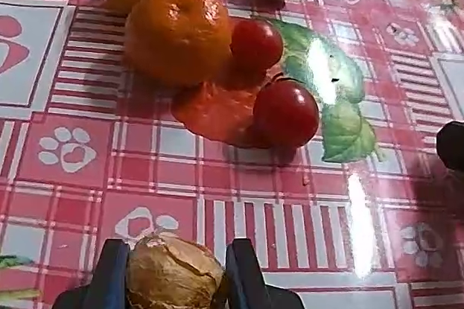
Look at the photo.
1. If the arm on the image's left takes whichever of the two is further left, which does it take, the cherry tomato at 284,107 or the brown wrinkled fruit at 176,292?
The brown wrinkled fruit
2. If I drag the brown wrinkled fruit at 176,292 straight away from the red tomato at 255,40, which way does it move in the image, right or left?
Left
